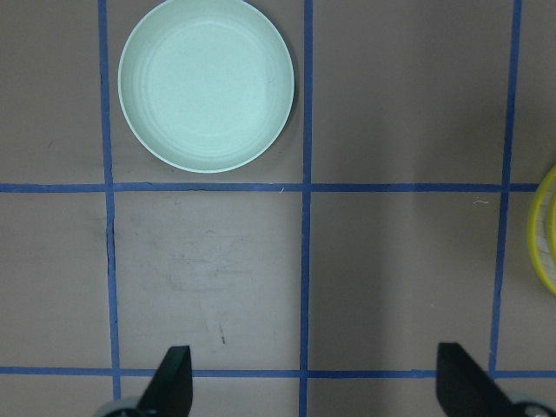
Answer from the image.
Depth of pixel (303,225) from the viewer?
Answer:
about 0.498 m
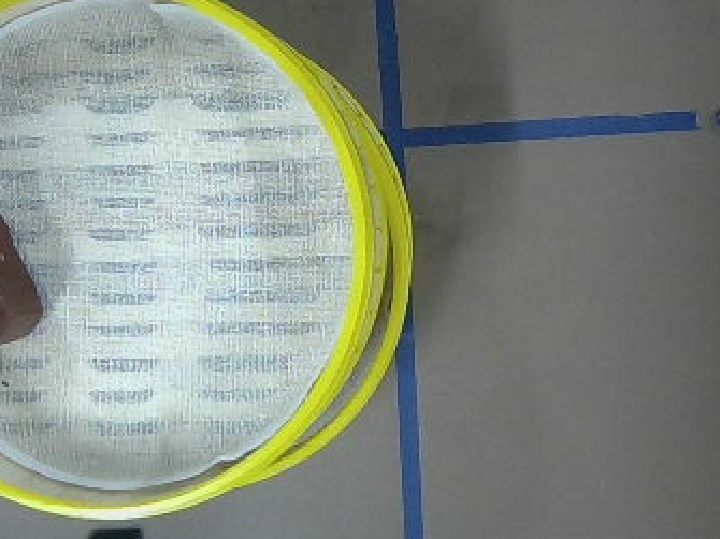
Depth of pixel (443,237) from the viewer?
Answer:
about 0.515 m
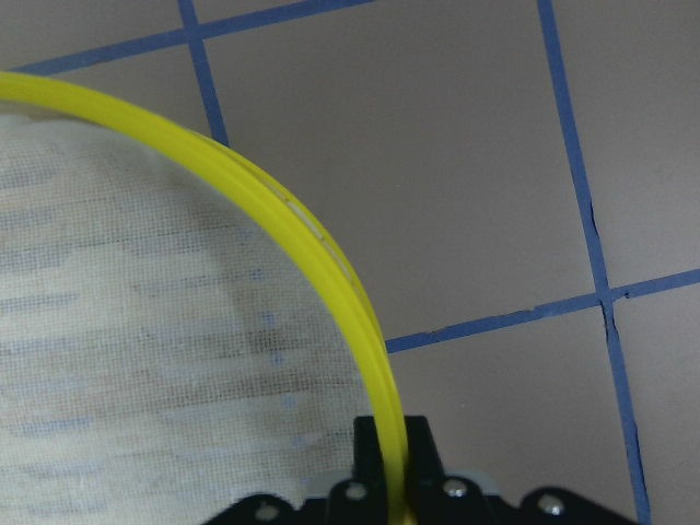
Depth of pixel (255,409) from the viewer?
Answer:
about 0.171 m
